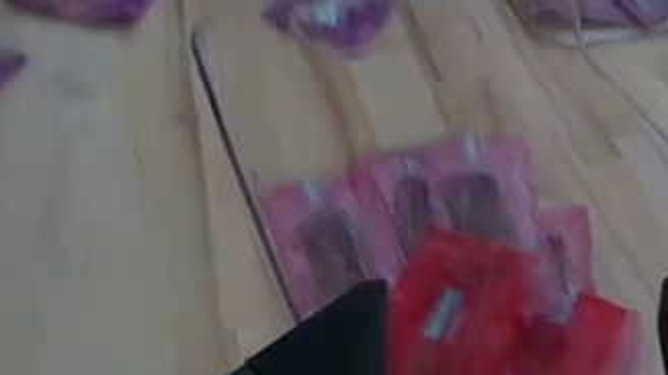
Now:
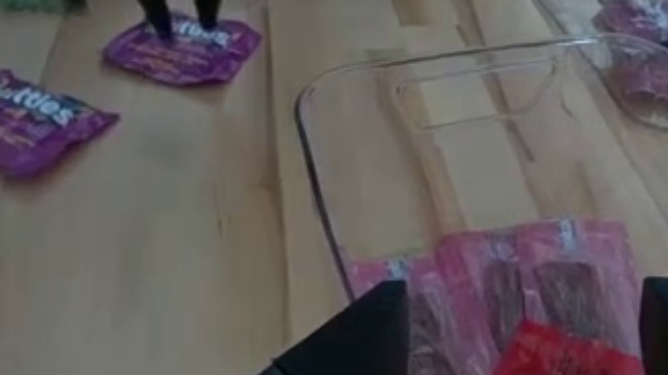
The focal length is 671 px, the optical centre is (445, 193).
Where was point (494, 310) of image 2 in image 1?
[403, 220]
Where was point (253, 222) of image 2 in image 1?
[171, 153]
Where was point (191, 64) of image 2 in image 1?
[100, 1]
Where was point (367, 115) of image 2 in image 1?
[280, 45]
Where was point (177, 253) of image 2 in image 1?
[97, 186]
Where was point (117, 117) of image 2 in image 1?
[26, 58]
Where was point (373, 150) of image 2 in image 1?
[287, 78]
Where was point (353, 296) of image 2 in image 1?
[271, 216]
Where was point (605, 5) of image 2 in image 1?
out of view
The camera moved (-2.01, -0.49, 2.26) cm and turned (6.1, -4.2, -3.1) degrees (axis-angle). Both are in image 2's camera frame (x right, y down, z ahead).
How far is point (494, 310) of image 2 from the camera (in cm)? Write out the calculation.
Match in image 1: (403, 220)
Lens distortion: small
Corrected for the turn = (403, 220) rotated by (-6.1, 4.2, 3.1) degrees = (449, 291)
Shift in x = 449 - 494 = -45 px
Pixels from centre = 449 - 445 = 4 px
Depth = (focal length * move right - pixels from centre * move ahead) / shift = (671 * (-2.01) - 4 * 2.26) / (-45) = (-1348.71 - 9.04) / (-45) = -1357.75 / (-45) = 30.2 cm
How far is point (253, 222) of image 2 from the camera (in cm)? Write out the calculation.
Match in image 1: (171, 153)
Lens distortion: small
Corrected for the turn = (171, 153) rotated by (-6.1, 4.2, 3.1) degrees = (228, 212)
Shift in x = 228 - 253 = -25 px
Pixels from centre = 228 - 445 = -217 px
Depth = (focal length * move right - pixels from centre * move ahead) / shift = (671 * (-2.01) - (-217) * 2.26) / (-25) = (-1348.71 - (-490.42)) / (-25) = -858.29 / (-25) = 34.3 cm
